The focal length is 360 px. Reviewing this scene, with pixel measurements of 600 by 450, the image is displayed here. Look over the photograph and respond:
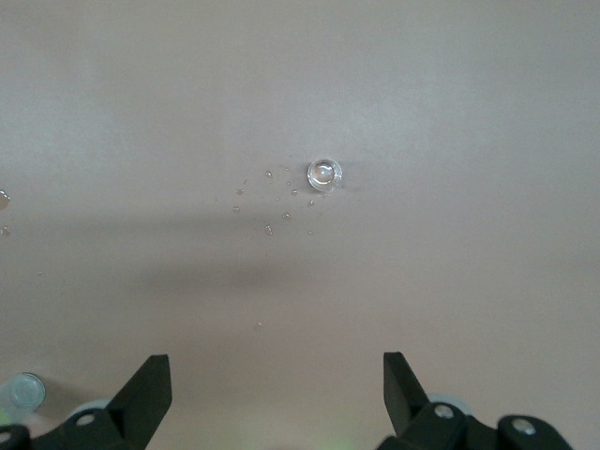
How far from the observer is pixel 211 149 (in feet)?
1.964

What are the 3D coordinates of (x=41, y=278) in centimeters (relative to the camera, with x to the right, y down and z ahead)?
(-46.3, 9.3, 63.9)

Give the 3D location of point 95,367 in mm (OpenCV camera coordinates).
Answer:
(-384, 263, 668)

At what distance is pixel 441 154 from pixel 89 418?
0.602 meters

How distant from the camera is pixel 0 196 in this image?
2.017ft

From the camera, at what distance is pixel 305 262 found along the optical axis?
2.071 ft

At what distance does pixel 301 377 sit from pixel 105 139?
53.8 cm

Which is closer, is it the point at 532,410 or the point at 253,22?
the point at 253,22

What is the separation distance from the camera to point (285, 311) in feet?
2.123

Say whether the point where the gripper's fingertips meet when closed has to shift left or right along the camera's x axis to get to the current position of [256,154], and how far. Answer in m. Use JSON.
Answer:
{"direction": "left", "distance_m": 0.065}

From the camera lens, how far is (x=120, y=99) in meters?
0.585

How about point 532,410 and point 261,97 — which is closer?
point 261,97

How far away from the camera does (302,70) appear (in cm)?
57.7

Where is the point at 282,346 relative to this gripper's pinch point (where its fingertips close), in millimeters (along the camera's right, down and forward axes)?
(-24, 158, 495)

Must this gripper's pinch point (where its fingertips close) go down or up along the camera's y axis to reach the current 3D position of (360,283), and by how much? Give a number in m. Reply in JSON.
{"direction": "down", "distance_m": 0.041}

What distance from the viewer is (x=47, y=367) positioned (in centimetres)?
66.9

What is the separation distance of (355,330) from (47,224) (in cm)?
57.1

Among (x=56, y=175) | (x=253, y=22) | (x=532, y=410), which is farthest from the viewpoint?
(x=532, y=410)

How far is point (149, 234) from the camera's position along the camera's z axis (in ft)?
2.047

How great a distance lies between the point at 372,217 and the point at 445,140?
6.84 inches

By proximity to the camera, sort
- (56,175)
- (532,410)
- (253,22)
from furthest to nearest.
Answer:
(532,410)
(56,175)
(253,22)

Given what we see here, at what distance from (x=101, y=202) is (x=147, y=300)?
187mm

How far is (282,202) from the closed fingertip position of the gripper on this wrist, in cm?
46.1

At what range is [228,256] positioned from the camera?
63.0cm

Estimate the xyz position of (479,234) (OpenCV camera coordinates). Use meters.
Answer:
(0.306, 0.014, 0.622)

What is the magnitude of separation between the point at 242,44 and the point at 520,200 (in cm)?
52.7

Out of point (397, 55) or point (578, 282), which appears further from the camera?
point (578, 282)
